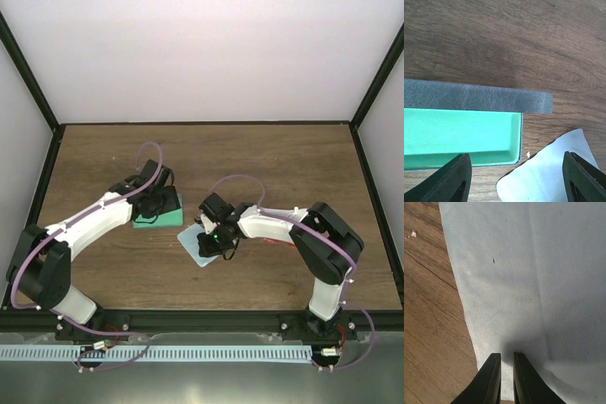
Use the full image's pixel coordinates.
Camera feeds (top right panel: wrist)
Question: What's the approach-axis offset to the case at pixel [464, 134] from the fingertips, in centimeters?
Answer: Something like 8.0 centimeters.

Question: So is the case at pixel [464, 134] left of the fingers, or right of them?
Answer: Left.

